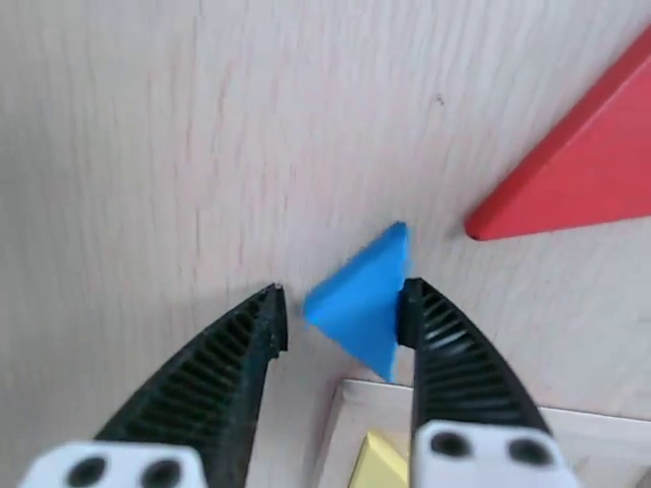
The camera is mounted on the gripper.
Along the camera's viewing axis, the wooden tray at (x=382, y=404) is 13.6 centimeters out.
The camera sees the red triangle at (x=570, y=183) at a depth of 10.4 centimeters.
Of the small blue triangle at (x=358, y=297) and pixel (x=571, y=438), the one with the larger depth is pixel (x=571, y=438).
